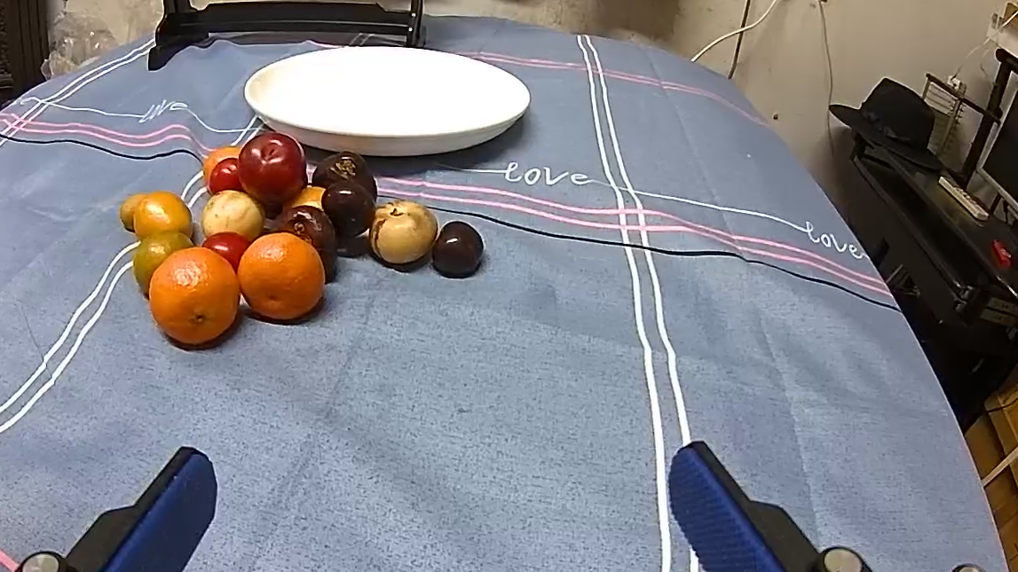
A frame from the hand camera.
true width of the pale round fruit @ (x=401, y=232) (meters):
0.04
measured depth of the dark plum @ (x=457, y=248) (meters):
0.30
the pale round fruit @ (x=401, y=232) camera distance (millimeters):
300
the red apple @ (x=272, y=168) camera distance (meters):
0.29
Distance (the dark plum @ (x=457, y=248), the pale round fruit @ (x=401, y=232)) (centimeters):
3
